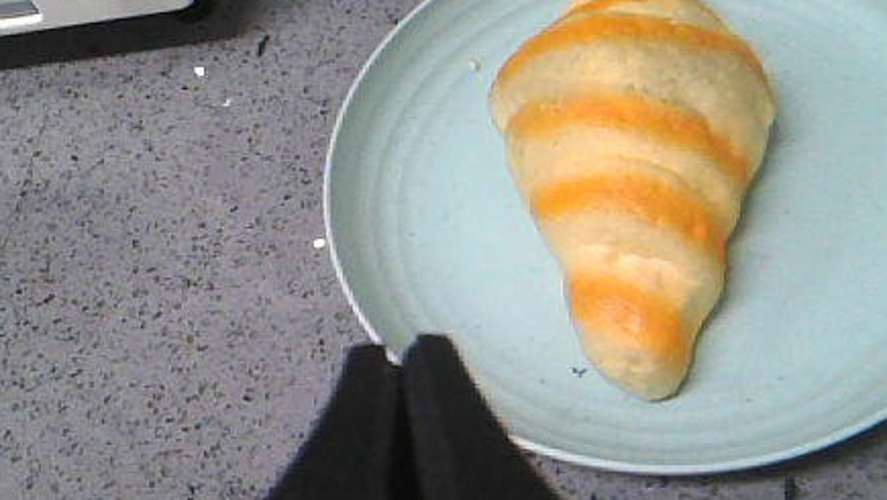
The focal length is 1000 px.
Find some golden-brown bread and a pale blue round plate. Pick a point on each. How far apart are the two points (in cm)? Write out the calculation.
Golden-brown bread: at (633, 113), depth ≈ 28.3 cm
Pale blue round plate: at (877, 247), depth ≈ 28.7 cm
Gap in the image plane ≈ 8.0 cm
Depth gap = 28.7 - 28.3 = 0.4 cm
Straight-line distance = √(gap in the image plane² + depth gap²) = √(8.0² + 0.4²) = 8.0 cm
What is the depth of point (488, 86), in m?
0.357
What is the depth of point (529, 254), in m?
0.313
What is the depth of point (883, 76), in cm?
31.8
